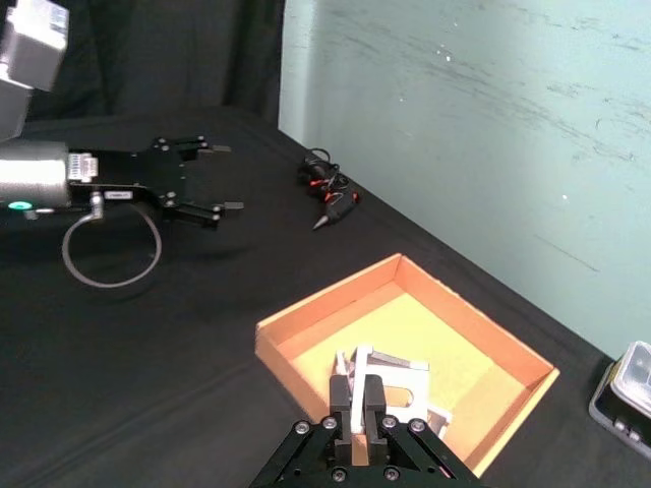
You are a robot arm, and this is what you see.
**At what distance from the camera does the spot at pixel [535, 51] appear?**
About 0.661 metres.

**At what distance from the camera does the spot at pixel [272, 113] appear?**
About 1.051 metres.

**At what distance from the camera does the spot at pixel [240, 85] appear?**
About 0.940 metres.

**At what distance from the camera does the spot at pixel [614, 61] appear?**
About 0.585 metres.

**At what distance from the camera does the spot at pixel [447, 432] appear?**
About 0.341 metres.

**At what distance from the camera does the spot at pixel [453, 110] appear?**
About 0.805 metres.

